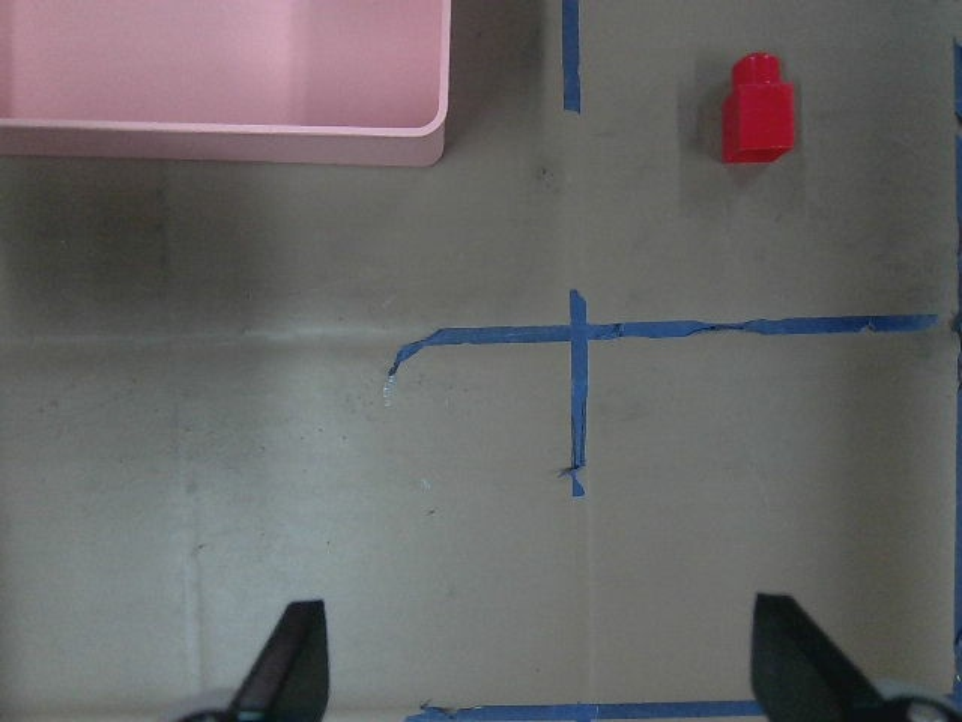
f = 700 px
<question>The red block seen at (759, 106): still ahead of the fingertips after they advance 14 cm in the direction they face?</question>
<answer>yes</answer>
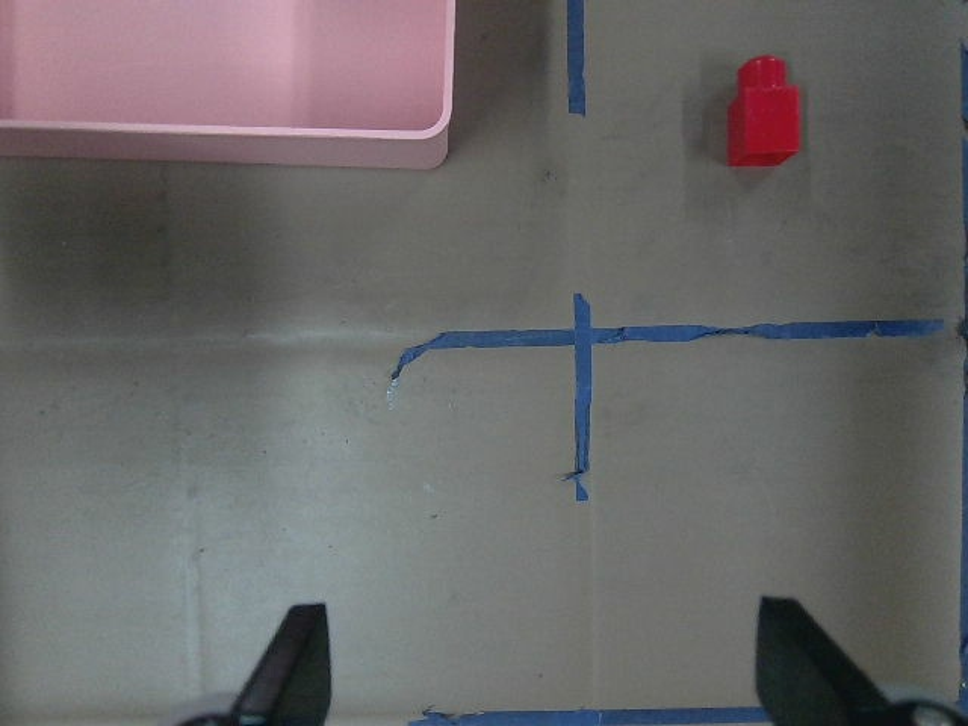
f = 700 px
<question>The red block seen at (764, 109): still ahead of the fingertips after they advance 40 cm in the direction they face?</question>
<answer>no</answer>
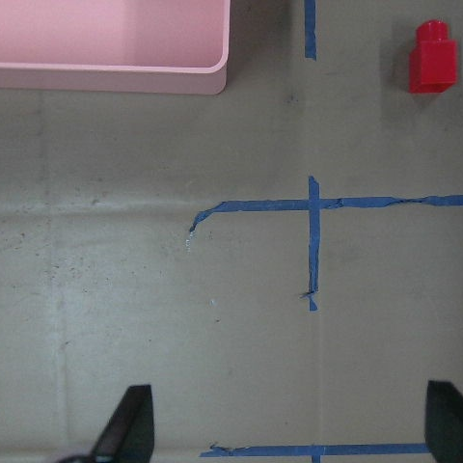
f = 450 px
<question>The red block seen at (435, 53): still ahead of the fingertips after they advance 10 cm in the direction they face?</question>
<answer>yes</answer>
